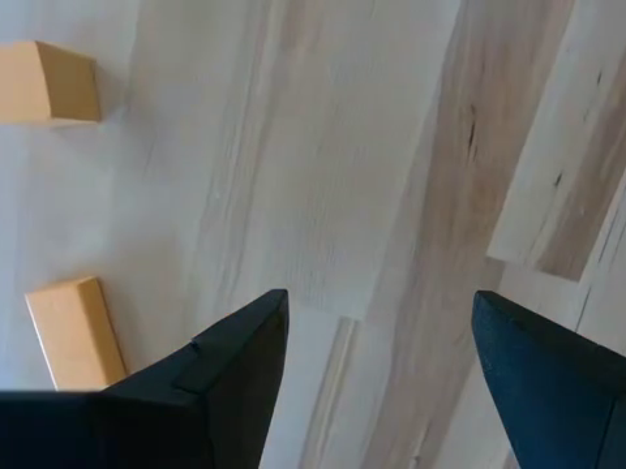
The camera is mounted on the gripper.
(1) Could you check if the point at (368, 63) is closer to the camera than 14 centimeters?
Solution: no
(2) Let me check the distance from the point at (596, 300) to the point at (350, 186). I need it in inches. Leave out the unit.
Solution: 4.9
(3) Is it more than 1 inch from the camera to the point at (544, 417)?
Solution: yes
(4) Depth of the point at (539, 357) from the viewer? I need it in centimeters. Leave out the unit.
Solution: 7.4
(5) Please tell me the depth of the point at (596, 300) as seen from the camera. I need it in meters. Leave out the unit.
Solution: 0.182
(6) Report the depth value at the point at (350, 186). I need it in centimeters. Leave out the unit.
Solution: 19.2
